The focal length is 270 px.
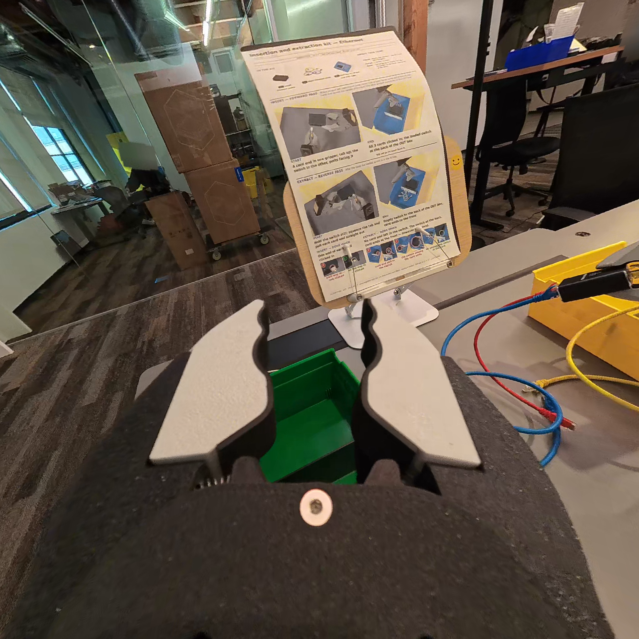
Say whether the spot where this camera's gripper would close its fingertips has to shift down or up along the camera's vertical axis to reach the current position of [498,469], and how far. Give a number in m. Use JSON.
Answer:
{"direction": "down", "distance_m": 0.042}

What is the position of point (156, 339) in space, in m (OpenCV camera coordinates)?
(-1.261, 0.156, 2.071)

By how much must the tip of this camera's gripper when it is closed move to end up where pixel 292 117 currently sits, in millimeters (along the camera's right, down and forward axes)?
(-41, -304, 272)

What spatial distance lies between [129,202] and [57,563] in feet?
19.445

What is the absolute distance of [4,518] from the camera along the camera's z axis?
1.172m

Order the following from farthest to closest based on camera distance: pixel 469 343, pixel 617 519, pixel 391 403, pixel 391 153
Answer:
pixel 469 343
pixel 391 153
pixel 617 519
pixel 391 403

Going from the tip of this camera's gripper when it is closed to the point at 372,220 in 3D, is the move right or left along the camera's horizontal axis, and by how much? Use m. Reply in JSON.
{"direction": "right", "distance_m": 0.095}

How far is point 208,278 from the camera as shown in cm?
278.8

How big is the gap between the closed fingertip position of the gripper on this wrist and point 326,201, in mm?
350

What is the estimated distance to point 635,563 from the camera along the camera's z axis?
267 mm

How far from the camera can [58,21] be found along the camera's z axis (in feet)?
13.132

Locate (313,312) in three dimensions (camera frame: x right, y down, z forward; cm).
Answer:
(-1.7, -1.9, 70.6)

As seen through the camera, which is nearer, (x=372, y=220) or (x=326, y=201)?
(x=326, y=201)

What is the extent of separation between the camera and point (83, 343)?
2.229m

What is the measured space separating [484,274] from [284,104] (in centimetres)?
60.6

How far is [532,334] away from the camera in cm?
52.0

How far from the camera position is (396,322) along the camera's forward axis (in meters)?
0.108

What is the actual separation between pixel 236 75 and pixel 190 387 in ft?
18.950

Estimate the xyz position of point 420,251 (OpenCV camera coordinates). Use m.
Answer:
(0.189, -0.127, 0.501)

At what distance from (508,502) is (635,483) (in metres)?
0.454

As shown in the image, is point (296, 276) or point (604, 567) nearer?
point (604, 567)

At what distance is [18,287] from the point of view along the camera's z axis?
10.369 ft

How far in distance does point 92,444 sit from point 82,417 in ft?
0.857

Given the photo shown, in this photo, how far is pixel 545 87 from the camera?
180.0 cm

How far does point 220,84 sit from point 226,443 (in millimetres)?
5675

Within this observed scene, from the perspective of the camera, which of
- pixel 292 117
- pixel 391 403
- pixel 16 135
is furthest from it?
pixel 16 135

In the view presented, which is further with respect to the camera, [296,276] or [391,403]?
[296,276]
